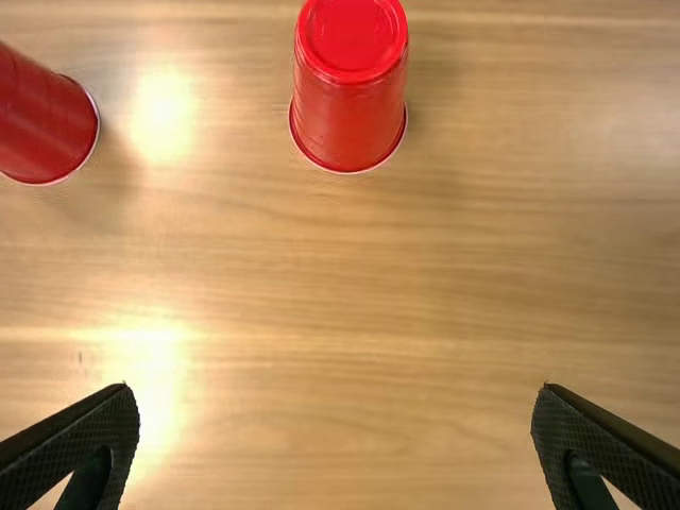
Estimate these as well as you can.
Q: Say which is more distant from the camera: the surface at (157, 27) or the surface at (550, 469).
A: the surface at (157, 27)
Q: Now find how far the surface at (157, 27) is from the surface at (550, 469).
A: around 402 mm
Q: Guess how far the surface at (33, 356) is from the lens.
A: around 322 mm
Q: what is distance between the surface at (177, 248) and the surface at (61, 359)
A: around 127 mm
